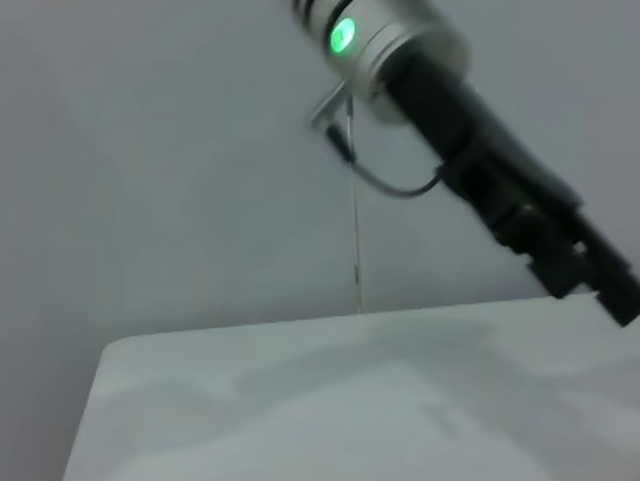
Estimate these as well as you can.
Measured from the camera, point <185, 5> is 793mm away.
Judging by eye, point <291, 251> is 861mm from the camera.
The actual distance between point <291, 251> and point <68, 100> is close to 220mm.
In this image, the depth of point <133, 335> is roughly 860mm.
The z-distance from the camera to point <68, 100> is 806mm.
The depth of point <86, 29> is 792mm.
The estimated distance from point <86, 29> to point <185, 5> is 79mm.
Along the camera's viewing axis, point <128, 195> is 832mm out.
